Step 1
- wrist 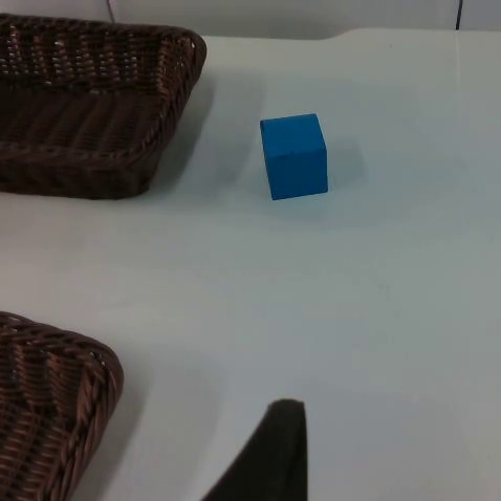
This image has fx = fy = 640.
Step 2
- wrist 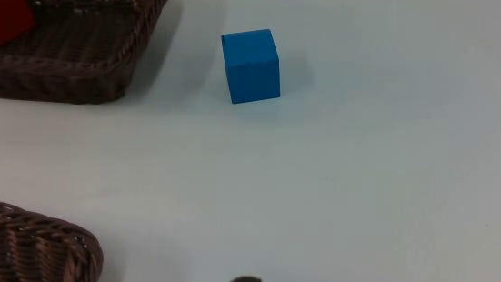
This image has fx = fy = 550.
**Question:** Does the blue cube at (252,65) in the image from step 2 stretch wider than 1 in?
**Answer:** yes

